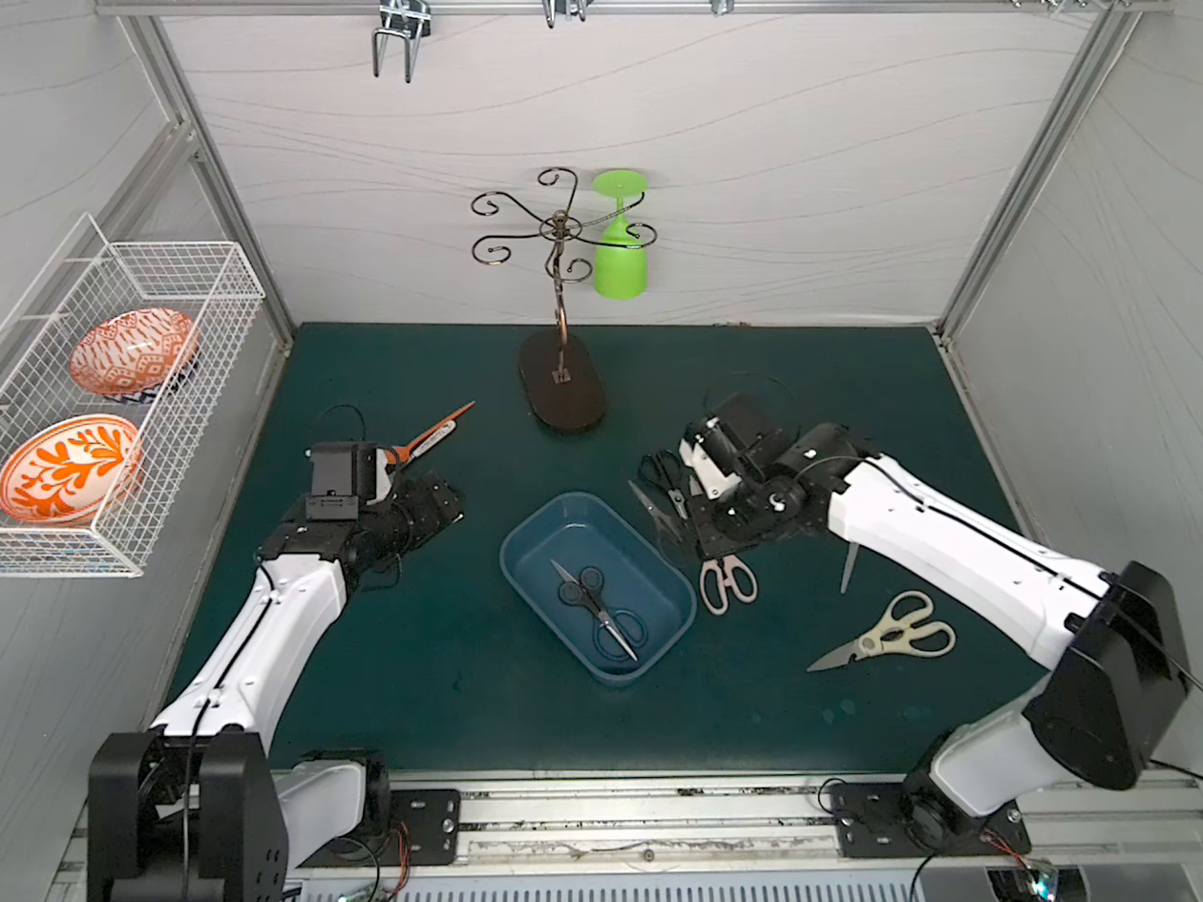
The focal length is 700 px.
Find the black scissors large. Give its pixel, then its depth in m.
(605, 622), 0.883 m
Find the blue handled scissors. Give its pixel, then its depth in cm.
(619, 636), 87.1 cm
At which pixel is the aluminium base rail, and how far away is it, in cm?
(517, 826), 76.7 cm
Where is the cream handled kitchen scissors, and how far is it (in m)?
(837, 658), 0.866 m
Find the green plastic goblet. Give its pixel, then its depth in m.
(619, 259), 1.007 m
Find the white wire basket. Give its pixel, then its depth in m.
(73, 446), 0.648 m
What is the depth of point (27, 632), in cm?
69.2
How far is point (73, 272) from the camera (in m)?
0.738
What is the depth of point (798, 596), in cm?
91.7
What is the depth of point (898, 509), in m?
0.526
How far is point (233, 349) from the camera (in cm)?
75.7
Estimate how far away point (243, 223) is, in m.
1.075
